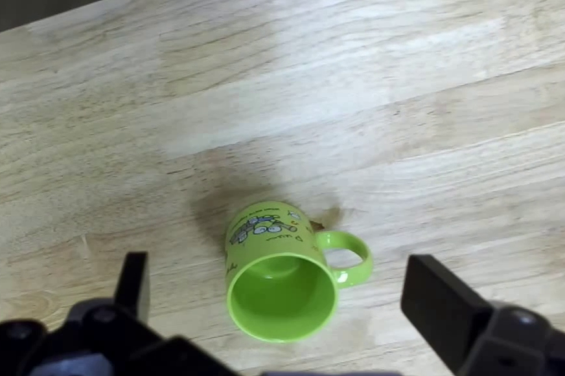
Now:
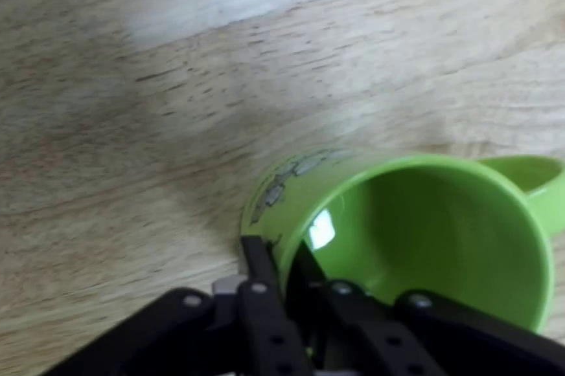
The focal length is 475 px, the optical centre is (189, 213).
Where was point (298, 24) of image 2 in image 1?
[253, 149]
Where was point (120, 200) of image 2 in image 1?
[158, 230]
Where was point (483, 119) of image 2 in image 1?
[352, 197]
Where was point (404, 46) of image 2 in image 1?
[310, 161]
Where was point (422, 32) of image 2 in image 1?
[320, 154]
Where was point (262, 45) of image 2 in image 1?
[233, 158]
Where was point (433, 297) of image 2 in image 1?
on the gripper
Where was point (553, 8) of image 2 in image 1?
[393, 144]
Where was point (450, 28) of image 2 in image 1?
[336, 152]
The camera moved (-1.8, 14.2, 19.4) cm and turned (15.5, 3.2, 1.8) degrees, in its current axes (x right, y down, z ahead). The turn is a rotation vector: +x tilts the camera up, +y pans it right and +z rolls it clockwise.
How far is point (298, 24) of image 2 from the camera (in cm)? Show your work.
Same point in image 1: (253, 149)
Lens distortion: small
Without the rotation = (253, 149) rotated by (-15.5, -3.2, -1.8) degrees = (226, 277)
Parallax in y = 277 - 24 = 253 px
Pixels from centre = 277 - 213 = 64 px
Depth = (focal length * move down - pixels from centre * move ahead) / parallax = (475 * 14.2 - 64 * 19.4) / 253 = (6745 - 1241.6) / 253 = 5503.4 / 253 = 21.8 cm
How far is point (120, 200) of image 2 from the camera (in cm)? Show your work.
Same point in image 1: (158, 230)
Lens distortion: small
Without the rotation = (158, 230) rotated by (-15.5, -3.2, -1.8) degrees = (132, 365)
Parallax in y = 365 - 200 = 165 px
Pixels from centre = 365 - 213 = 152 px
Depth = (focal length * move down - pixels from centre * move ahead) / parallax = (475 * 14.2 - 152 * 19.4) / 165 = (6745 - 2948.8) / 165 = 3796.2 / 165 = 23.0 cm
